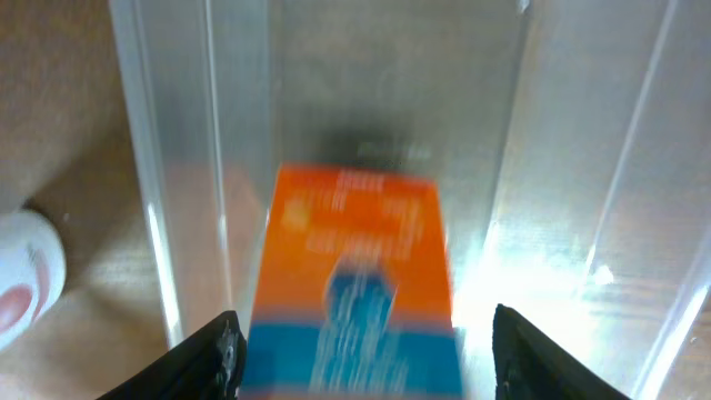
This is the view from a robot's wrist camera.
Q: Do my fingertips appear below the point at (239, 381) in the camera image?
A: No.
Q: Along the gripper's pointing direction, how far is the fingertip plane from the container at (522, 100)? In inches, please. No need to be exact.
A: Counting only the direction the gripper points, the container at (522, 100) is ahead of the jaw tips by 4 in.
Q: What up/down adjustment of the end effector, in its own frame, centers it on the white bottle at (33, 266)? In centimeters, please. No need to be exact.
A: In the gripper's frame, the vertical correction needed to align with the white bottle at (33, 266) is 3 cm down.
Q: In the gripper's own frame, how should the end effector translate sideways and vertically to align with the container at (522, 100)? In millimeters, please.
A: In gripper coordinates, pointing the fingers straight at the container at (522, 100) calls for a shift of 79 mm to the right and 43 mm up.
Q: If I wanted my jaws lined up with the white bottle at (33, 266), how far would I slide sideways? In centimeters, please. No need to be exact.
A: The left/right displacement of the white bottle at (33, 266) relative to the tool tip is 15 cm to the left.
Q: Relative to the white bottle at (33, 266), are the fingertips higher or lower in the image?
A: The fingertips are lower in the image.
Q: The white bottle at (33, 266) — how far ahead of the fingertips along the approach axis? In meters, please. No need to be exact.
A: The remaining forward travel before the fingers are even with the white bottle at (33, 266) is 0.07 m.
